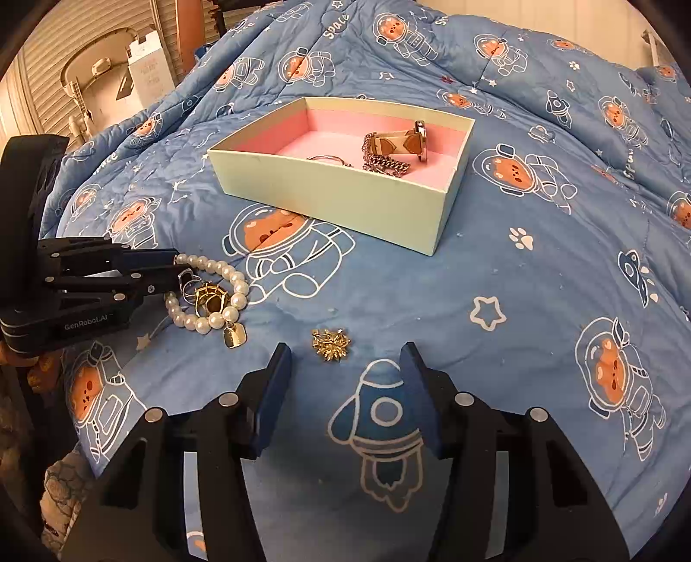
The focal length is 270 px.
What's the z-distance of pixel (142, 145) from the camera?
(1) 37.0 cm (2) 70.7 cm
1
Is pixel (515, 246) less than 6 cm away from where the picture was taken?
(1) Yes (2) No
2
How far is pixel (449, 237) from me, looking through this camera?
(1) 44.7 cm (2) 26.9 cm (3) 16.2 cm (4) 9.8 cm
3
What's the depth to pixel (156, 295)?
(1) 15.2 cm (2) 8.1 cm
1
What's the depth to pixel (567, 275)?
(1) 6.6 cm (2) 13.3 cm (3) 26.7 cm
2
